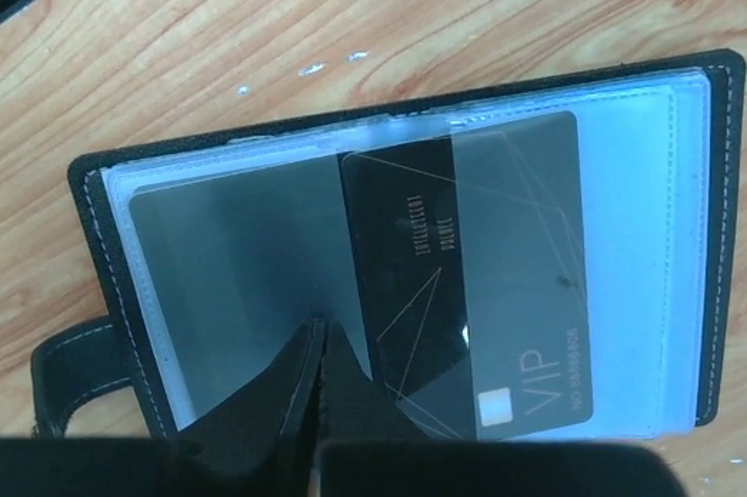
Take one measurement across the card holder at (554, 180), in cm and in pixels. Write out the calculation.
Real span: about 15.7 cm
Edges: (112, 335), (734, 235)
Span in pixels = sqrt((734 - 112)^2 + (335 - 235)^2) = 630 px
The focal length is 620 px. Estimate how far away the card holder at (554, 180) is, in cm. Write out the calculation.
Depth = focal length * real span / span in pixels = 620 * 15.7 / 630 = 15.5 cm
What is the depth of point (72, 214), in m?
0.15
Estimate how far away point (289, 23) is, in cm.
13.8
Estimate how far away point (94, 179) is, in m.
0.14
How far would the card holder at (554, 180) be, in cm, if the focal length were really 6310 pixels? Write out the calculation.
Depth = focal length * real span / span in pixels = 6310 * 15.7 / 630 = 157.2 cm
